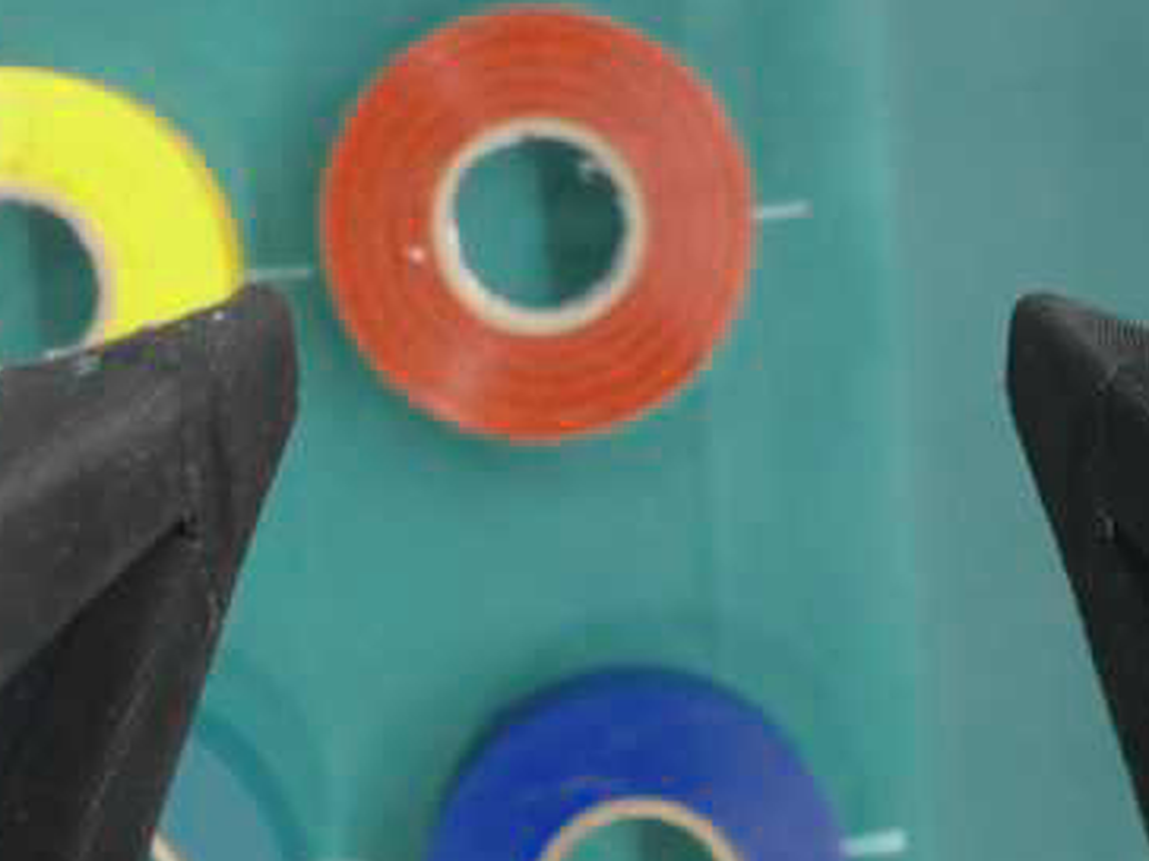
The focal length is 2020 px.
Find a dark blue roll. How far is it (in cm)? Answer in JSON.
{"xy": [609, 745], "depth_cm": 35.5}
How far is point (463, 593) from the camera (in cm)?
37.2
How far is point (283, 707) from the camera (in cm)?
37.1
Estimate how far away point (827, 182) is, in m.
0.374
